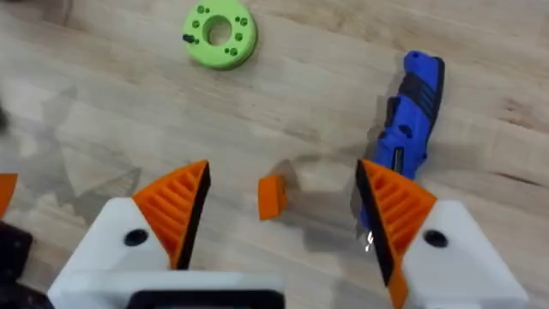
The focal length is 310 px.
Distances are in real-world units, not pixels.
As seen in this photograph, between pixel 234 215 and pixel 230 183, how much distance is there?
0.041m

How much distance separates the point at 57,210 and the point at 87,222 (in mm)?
48

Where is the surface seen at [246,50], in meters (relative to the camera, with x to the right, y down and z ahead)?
(-0.038, -0.121, 0.379)

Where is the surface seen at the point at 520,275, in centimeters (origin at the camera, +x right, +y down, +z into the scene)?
(27.3, 14.2, 35.4)

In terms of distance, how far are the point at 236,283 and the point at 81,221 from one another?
1.303 ft

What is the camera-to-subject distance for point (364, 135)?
0.377m

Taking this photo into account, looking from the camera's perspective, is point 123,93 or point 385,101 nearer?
point 385,101

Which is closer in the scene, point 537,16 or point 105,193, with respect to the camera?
point 537,16

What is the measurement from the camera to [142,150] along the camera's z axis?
415 mm

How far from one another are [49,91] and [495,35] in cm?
57.2

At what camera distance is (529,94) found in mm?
353

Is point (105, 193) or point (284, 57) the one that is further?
point (105, 193)

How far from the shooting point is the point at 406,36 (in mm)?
372

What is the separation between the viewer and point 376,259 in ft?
1.230

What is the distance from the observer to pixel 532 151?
352mm

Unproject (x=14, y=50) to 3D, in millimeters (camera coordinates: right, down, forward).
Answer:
(-372, -141, 441)

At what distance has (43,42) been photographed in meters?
0.435

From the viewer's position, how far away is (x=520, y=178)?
13.94 inches

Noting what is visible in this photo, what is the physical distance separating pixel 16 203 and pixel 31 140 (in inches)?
3.64

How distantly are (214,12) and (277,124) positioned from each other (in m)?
0.156

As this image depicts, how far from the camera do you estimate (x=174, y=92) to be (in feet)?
1.342
